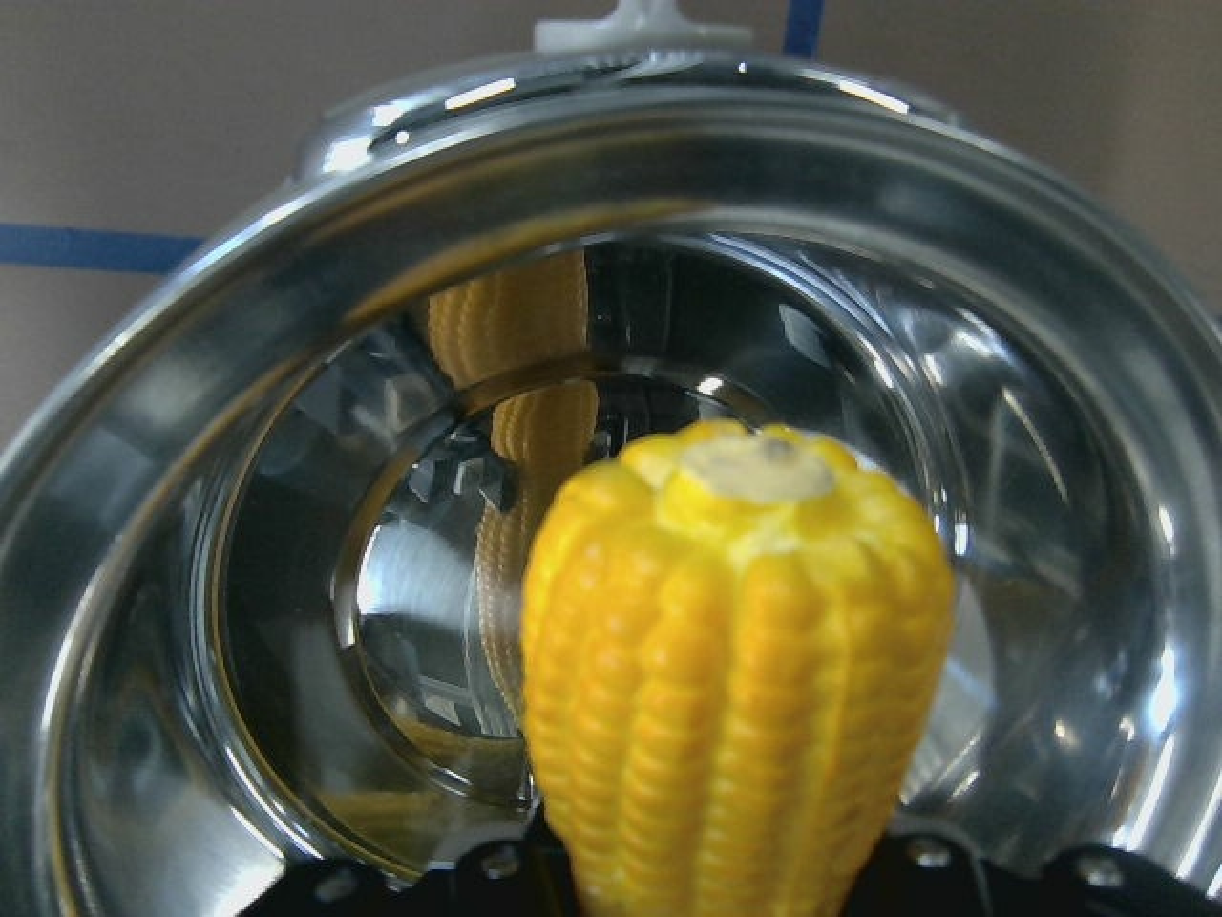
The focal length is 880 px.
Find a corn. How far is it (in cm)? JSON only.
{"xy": [736, 597], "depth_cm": 9.4}
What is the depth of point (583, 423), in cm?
22.1
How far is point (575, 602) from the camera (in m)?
0.100
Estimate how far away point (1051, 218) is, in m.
0.133
